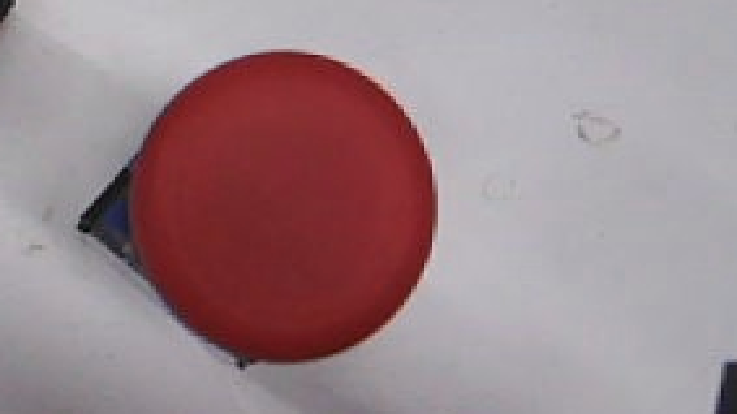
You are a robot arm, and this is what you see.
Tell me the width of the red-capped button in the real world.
about 3.8cm
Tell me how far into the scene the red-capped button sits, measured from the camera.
about 15.6cm
